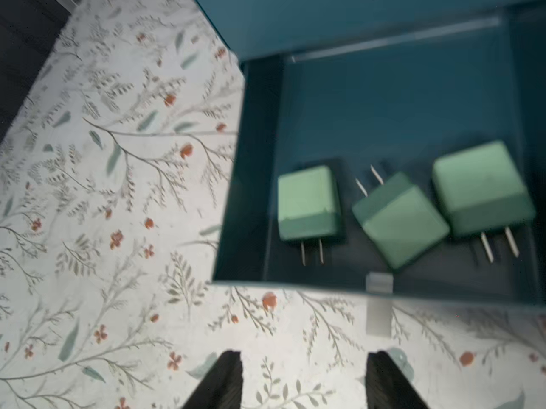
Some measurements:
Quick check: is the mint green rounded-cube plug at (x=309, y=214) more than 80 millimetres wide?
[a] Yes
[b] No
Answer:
[b]
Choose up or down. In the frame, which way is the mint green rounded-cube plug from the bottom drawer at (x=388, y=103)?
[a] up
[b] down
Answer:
[b]
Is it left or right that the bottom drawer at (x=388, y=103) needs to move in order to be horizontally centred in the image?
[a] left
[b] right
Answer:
[a]
